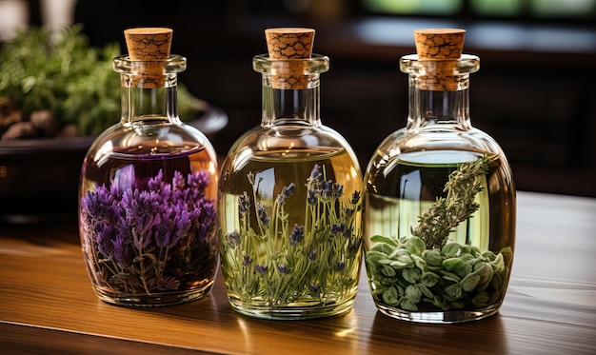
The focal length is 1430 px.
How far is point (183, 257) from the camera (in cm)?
77.0
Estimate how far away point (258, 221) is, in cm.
73.4
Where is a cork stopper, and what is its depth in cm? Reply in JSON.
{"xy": [440, 56], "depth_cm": 72.7}
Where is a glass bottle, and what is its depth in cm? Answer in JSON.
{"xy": [440, 197], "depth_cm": 72.6}
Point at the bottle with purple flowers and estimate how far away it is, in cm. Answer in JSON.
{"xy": [289, 197], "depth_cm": 73.1}
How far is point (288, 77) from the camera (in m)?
0.741
